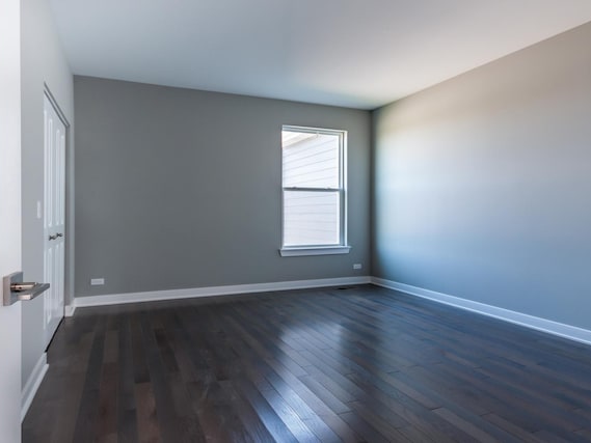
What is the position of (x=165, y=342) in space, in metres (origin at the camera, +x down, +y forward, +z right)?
(1.01, 3.17, -1.09)

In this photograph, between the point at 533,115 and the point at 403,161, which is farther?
the point at 403,161

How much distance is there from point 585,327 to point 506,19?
8.74 feet

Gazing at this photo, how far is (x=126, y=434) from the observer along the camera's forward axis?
1.85 meters

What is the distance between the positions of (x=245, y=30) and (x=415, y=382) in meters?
3.11

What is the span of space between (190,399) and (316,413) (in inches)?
28.8

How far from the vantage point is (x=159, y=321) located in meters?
3.81

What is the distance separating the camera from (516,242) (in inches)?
150

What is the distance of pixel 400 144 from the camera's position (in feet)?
17.7

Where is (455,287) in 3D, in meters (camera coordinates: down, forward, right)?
(0.78, 4.50, 1.88)

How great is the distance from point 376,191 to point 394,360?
3419 mm

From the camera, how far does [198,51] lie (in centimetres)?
377

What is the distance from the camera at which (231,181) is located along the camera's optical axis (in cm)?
510

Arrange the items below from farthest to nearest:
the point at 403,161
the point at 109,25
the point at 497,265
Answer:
the point at 403,161
the point at 497,265
the point at 109,25

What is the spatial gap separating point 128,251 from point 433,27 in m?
4.01

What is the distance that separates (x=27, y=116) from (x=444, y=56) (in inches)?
144

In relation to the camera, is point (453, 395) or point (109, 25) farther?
point (109, 25)

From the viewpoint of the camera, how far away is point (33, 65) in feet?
7.83

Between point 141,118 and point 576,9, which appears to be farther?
point 141,118

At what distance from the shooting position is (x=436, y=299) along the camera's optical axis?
4745 mm

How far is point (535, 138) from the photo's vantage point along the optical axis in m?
3.65

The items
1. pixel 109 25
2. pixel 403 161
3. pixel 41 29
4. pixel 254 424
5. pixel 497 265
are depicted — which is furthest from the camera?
pixel 403 161

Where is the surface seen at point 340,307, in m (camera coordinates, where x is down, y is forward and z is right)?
(1.00, 4.44, 0.52)
